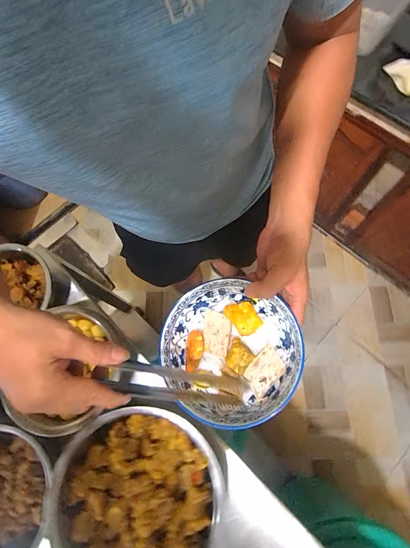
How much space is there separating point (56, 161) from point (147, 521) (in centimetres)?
47.8

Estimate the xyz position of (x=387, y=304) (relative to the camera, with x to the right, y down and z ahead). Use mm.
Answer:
(830, 139, 1240)

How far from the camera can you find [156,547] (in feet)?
1.255

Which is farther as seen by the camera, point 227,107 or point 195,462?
point 195,462

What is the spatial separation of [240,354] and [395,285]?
1.247 metres

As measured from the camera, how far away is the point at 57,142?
0.671 feet

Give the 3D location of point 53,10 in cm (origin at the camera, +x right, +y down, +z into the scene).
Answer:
(-7.7, -13.3, 13.8)

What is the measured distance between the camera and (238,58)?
0.179m

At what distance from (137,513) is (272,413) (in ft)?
0.904

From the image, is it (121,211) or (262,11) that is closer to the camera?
(262,11)

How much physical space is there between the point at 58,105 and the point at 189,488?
0.491 metres

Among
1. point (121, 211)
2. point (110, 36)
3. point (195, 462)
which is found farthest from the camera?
point (195, 462)

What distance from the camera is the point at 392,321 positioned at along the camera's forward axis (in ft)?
3.992

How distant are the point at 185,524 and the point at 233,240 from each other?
874 mm

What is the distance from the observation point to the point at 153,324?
1.282m

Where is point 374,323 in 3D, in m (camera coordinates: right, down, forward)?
(0.749, 0.219, 1.209)

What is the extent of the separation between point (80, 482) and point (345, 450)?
1047 millimetres

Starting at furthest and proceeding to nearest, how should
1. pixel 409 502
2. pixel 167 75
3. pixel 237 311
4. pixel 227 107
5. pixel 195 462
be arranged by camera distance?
1. pixel 409 502
2. pixel 195 462
3. pixel 237 311
4. pixel 227 107
5. pixel 167 75

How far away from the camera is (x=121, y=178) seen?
0.260 meters

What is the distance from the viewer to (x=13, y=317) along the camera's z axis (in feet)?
0.772

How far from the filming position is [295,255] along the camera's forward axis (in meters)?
0.314

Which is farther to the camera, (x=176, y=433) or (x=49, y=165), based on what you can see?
(x=176, y=433)

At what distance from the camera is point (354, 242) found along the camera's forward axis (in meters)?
1.277
